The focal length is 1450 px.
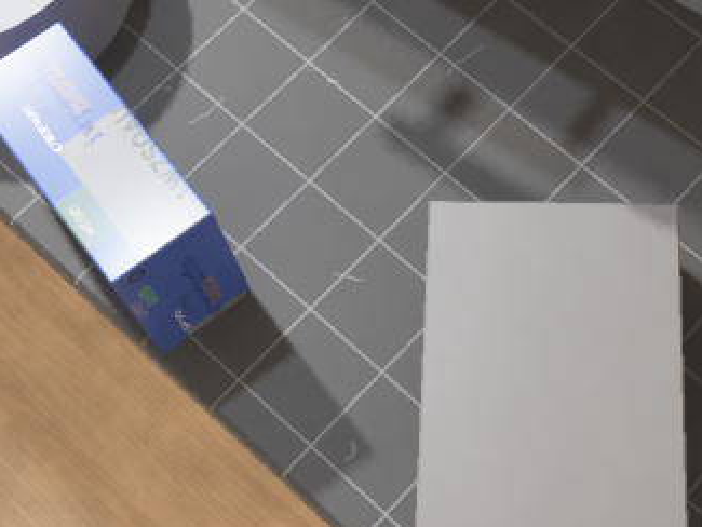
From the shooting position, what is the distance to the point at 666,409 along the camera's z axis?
464mm

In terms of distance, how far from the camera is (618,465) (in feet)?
1.507

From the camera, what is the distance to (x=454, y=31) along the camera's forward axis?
58.1 cm

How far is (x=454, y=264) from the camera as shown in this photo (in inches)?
19.36

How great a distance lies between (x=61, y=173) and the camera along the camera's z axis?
493 mm

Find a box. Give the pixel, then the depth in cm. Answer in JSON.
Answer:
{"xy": [551, 394], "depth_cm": 47.1}

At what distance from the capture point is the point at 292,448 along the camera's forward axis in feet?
1.720

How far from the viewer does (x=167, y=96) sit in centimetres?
58.4
